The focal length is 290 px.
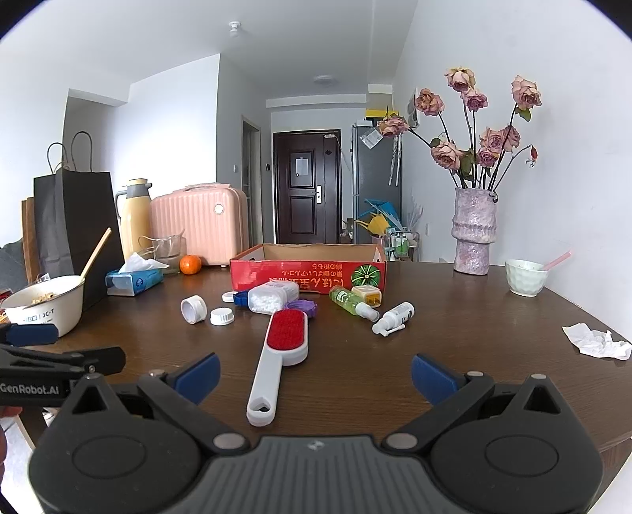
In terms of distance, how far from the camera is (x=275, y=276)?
1.974 ft

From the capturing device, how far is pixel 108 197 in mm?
630

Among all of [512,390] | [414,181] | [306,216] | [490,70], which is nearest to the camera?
[512,390]

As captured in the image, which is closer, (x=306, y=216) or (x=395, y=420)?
(x=395, y=420)

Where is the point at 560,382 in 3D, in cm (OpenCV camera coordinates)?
(30.7, 12.2, 26.0)

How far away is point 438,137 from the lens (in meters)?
1.585

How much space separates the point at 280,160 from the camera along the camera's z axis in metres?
4.796

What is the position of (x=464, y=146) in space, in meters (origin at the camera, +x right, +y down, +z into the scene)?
(0.728, -0.689, 1.203)

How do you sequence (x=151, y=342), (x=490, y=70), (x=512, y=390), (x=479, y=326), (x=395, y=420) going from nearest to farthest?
(x=512, y=390) → (x=395, y=420) → (x=151, y=342) → (x=479, y=326) → (x=490, y=70)

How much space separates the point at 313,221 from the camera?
5061 millimetres

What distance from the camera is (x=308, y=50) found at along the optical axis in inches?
99.19

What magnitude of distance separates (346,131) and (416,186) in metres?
2.803

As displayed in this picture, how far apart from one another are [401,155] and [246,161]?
2193 mm

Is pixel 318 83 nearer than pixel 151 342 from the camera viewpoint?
No

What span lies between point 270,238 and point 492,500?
505.9 centimetres

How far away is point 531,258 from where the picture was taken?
2.356 feet

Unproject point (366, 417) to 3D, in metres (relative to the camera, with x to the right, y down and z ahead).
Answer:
(0.048, 0.126, 0.260)

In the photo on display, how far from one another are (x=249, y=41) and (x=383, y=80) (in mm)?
1803

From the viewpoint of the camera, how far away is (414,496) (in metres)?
0.040

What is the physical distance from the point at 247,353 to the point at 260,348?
0.021 m

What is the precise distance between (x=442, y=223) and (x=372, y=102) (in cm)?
280.8

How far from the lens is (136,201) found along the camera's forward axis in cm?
82.4

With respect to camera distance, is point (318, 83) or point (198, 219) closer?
point (198, 219)
